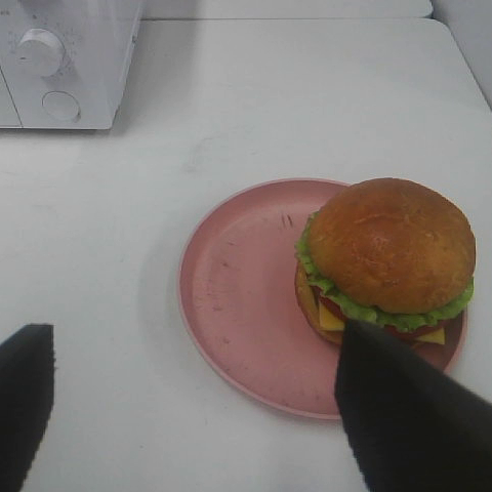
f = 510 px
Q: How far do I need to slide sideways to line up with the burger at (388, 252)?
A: Right 12.0 centimeters
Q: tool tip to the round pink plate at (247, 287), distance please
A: 29.1 centimeters
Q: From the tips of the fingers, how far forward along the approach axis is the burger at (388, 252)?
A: 18.0 centimeters
